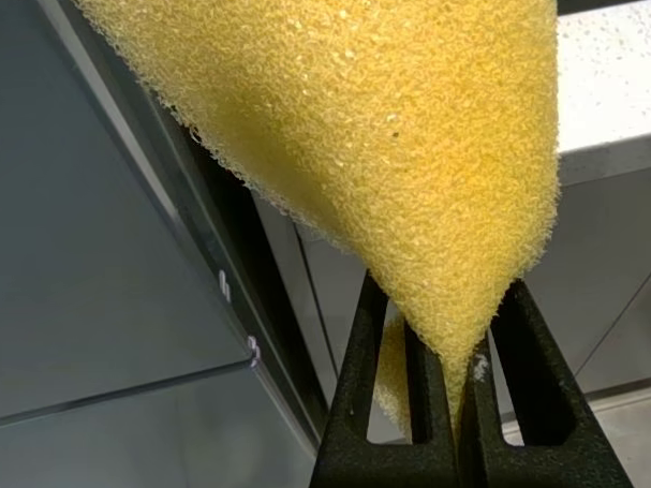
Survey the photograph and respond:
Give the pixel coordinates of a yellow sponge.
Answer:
[349, 69]

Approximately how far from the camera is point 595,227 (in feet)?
1.630

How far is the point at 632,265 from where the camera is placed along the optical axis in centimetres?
57.5

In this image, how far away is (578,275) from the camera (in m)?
0.572

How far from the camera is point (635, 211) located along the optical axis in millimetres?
487

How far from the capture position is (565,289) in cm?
59.7

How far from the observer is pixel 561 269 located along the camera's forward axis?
0.557 metres

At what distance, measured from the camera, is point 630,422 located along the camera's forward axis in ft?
3.642
